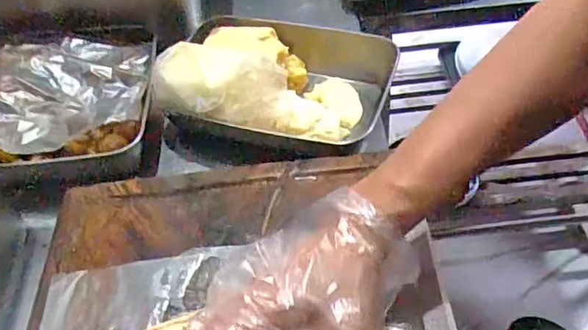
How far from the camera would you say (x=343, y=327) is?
0.309 metres

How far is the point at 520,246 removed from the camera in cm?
133.9

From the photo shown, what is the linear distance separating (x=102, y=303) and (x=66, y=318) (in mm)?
27

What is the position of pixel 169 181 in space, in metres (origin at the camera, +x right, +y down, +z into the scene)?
(-0.109, 0.015, 0.492)

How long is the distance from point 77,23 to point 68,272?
1.013ft

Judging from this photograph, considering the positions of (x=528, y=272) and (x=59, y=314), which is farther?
(x=528, y=272)

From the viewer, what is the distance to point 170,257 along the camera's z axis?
0.439 metres

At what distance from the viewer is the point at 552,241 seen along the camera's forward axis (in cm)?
133.6

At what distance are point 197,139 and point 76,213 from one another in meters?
0.136

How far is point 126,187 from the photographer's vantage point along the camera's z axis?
19.55 inches

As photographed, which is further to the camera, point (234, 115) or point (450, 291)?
point (450, 291)

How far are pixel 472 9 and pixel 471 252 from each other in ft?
2.642

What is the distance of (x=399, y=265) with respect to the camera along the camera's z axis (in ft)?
1.263

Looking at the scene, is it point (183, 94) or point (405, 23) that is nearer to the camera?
point (183, 94)

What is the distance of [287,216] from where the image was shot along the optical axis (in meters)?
0.447

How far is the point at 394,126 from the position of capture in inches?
58.79

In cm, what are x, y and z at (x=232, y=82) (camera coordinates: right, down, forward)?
(-5.6, -7.6, 50.8)

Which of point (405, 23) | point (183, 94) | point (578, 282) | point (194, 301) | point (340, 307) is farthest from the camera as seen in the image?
point (578, 282)

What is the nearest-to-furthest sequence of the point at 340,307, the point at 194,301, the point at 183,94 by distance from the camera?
the point at 340,307
the point at 194,301
the point at 183,94

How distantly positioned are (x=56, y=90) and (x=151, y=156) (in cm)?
11.4

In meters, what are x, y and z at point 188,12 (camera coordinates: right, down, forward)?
(-0.119, -0.172, 0.624)

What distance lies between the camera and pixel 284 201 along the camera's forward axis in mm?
460

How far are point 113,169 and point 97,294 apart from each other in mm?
155
